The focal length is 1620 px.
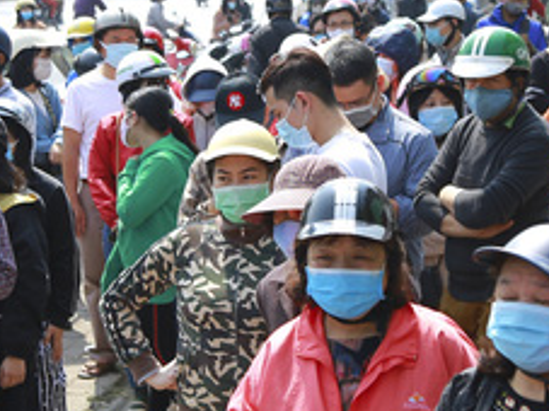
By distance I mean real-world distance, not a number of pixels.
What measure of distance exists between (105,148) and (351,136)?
2981 mm

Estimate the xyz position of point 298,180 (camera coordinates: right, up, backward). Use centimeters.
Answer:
(8, 8, -539)

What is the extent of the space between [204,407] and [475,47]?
2.01m

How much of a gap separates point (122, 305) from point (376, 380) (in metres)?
1.72

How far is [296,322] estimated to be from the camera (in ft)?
14.2

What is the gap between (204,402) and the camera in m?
5.20

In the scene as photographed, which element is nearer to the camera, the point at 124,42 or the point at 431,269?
the point at 431,269

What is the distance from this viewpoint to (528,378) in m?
3.57

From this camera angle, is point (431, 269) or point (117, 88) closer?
point (431, 269)

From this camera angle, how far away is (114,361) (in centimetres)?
978

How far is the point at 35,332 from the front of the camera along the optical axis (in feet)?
21.2

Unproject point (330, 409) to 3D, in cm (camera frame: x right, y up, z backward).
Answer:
(14, -52, -411)

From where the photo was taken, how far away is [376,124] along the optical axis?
7377mm

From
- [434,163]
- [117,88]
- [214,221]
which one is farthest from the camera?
[117,88]

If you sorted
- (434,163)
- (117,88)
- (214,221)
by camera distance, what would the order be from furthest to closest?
(117,88) > (434,163) > (214,221)

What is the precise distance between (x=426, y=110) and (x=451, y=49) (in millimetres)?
4710

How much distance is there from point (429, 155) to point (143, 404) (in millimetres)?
2388

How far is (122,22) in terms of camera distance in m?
10.5

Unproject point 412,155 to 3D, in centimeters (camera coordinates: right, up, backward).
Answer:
(62, 22, -730)

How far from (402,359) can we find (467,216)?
7.30 ft

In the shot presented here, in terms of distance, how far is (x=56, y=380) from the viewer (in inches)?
277

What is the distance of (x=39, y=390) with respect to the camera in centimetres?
690
